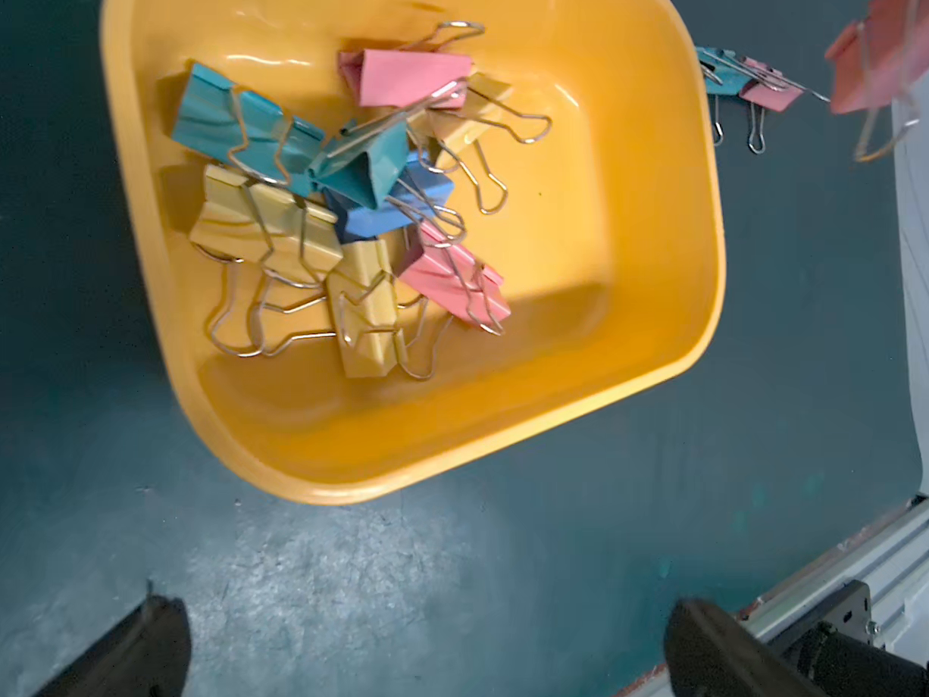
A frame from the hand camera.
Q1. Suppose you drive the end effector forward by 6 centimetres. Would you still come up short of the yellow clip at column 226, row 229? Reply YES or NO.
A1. YES

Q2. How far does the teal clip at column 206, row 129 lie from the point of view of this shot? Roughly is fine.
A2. 17 centimetres

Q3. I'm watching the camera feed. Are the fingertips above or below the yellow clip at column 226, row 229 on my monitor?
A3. below

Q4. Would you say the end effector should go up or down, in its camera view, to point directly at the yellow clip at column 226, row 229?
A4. up

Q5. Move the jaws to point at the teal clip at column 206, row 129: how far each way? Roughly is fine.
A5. 8 centimetres to the left; 7 centimetres up

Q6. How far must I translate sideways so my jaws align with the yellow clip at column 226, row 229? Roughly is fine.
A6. 7 centimetres to the left

